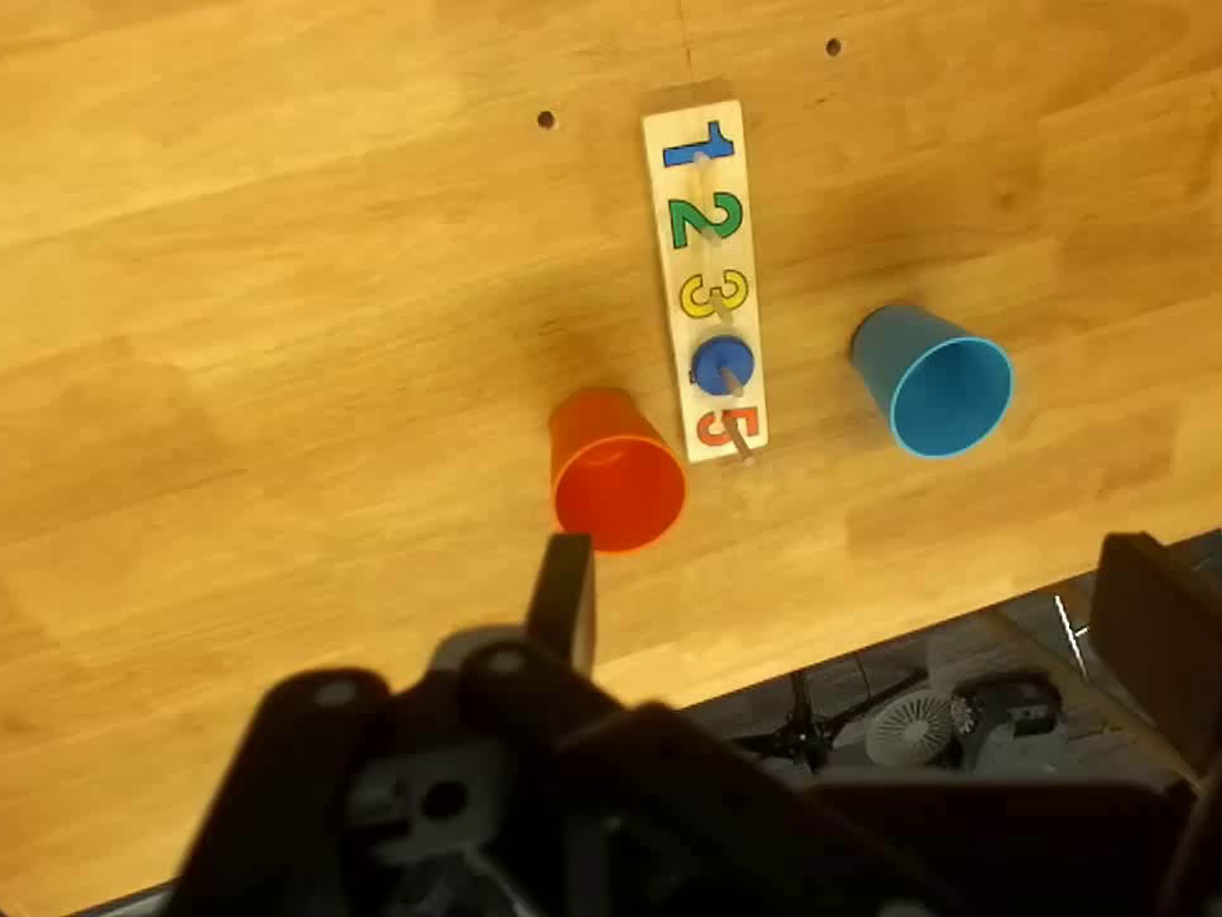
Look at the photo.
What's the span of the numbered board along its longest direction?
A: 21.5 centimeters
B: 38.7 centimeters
A
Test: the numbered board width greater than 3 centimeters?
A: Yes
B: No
A
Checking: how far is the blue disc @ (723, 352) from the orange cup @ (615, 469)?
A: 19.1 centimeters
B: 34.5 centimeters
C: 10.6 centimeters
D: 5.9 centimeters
C
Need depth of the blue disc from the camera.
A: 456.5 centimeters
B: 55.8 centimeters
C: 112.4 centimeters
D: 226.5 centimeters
B
